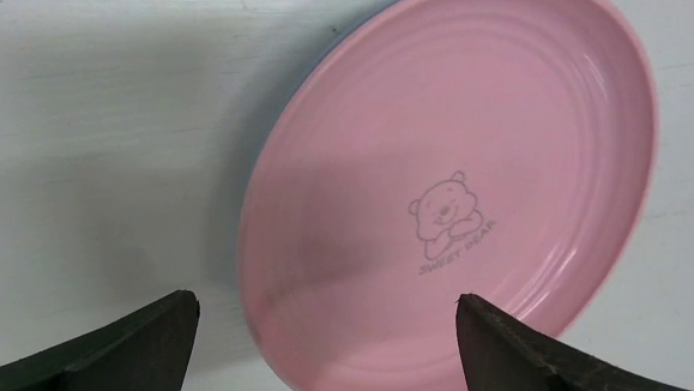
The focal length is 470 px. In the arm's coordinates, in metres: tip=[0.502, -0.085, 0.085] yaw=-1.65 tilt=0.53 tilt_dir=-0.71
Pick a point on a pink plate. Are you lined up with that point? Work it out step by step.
Pink plate: at (465, 149)
Where the gripper would land: (288, 238)
Offset right in the picture ~ 0.083 m
Offset up in the picture ~ 0.029 m
Picture right, in the arm's axes = (cos(yaw), sin(yaw)) = (cos(-1.65), sin(-1.65)) = (-0.079, -0.997)
Picture up, in the arm's axes = (-sin(yaw), cos(yaw)) = (0.997, -0.079)
Move = offset right * picture right + offset up * picture up = 0.083 * (-0.079, -0.997) + 0.029 * (0.997, -0.079) = (0.022, -0.085) m
Goal = tip + move = (0.502, -0.085) + (0.022, -0.085) = (0.524, -0.170) m
Distance to move = sqrt(0.022**2 + (-0.085)**2) = 0.088 m
Lined up (within 0.02 m)? 0.088 >= 0.02, so no
